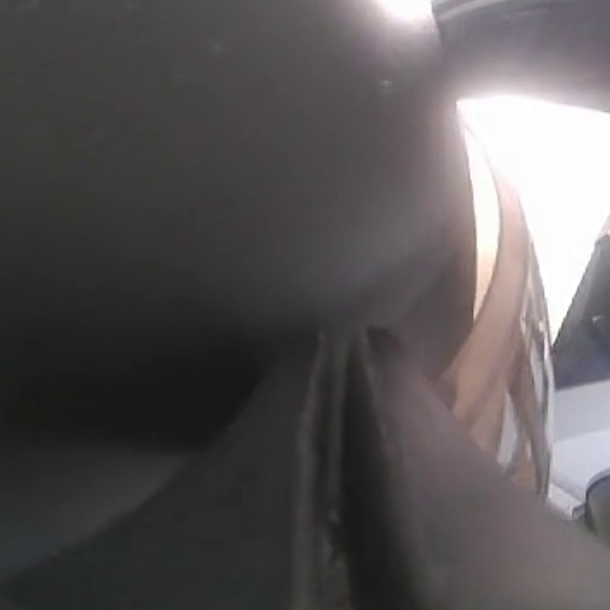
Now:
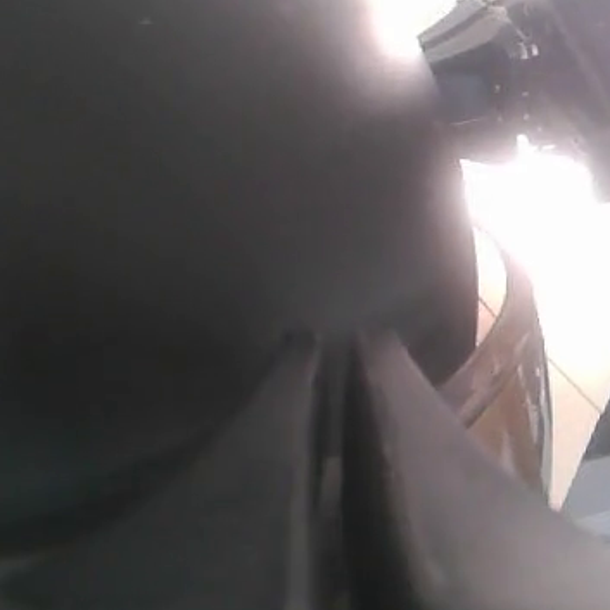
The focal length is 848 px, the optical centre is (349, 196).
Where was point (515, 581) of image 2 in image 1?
on the gripper
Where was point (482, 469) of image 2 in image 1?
on the gripper
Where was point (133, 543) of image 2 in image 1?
on the gripper
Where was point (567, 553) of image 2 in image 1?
on the gripper
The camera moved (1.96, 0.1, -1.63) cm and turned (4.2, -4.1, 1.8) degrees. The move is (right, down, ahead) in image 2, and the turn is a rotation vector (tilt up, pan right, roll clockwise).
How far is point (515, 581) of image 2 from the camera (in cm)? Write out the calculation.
In image 1: it moves with the camera, so can't triangulate
Estimated depth ≈ 5.9 cm
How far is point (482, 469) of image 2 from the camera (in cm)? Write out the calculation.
In image 1: it moves with the camera, so can't triangulate
Estimated depth ≈ 8.0 cm
